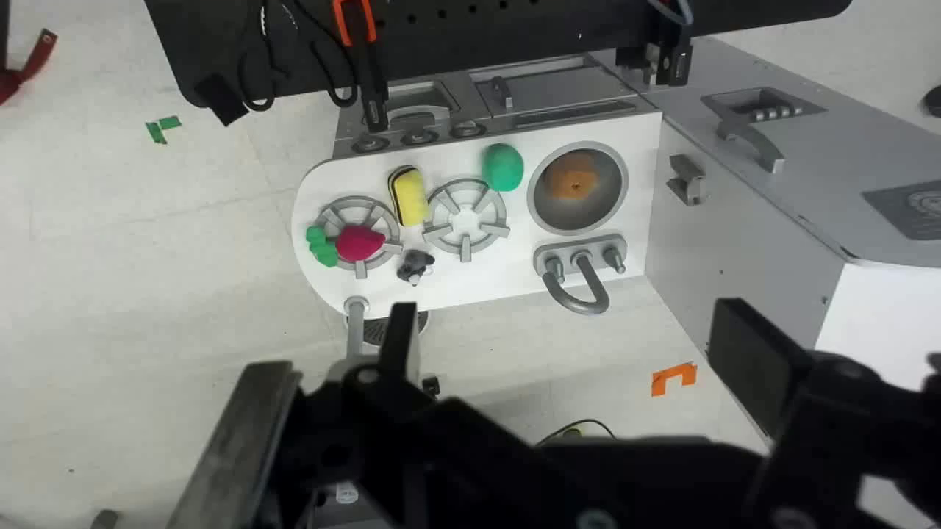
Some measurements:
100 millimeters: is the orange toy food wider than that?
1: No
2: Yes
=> 1
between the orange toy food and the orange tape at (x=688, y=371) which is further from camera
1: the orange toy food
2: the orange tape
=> 2
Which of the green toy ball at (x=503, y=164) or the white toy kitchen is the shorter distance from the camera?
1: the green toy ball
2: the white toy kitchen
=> 2
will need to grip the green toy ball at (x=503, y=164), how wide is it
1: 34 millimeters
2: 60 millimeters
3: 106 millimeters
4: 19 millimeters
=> 2
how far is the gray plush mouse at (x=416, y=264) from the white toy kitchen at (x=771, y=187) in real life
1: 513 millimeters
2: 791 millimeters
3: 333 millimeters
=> 1
